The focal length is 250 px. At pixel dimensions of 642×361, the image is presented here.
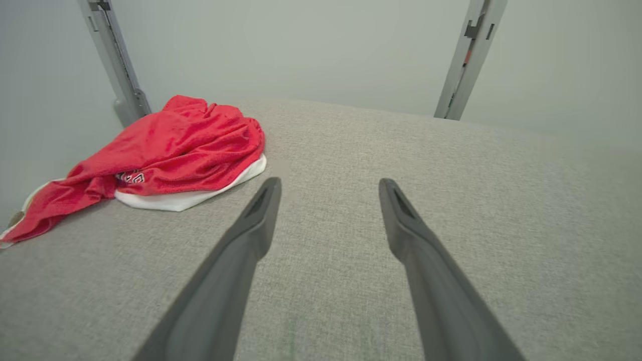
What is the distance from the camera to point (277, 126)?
35.5 cm

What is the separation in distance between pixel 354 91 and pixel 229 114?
1.610 ft

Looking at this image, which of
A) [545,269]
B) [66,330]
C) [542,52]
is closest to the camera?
[66,330]

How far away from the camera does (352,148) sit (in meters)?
0.31

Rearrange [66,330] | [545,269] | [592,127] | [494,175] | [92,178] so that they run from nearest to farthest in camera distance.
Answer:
[66,330]
[545,269]
[92,178]
[494,175]
[592,127]

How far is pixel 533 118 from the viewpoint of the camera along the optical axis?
64.9 cm

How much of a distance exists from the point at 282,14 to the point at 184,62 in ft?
1.13

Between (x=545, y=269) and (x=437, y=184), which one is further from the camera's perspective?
(x=437, y=184)

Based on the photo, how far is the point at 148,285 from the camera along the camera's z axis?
0.565 feet

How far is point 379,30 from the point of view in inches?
23.54

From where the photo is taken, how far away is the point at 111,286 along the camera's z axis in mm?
171

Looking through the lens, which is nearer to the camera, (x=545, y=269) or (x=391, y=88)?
(x=545, y=269)

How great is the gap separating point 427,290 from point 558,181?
1.067 ft

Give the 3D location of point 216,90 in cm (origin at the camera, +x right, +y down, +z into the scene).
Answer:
(-32.9, -26.1, 76.9)

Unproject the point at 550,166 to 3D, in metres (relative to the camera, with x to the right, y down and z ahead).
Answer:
(0.292, -0.008, 0.298)

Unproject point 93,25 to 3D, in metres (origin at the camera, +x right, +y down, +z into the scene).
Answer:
(-0.597, -0.386, 0.603)

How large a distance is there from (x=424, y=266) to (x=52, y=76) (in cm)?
84.6

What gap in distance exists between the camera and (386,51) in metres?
0.62

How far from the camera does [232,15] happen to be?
633 millimetres

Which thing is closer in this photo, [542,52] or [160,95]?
[542,52]

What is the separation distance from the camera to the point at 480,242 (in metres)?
0.20

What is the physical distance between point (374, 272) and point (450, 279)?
0.13 m

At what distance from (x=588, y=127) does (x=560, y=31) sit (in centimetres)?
29.2
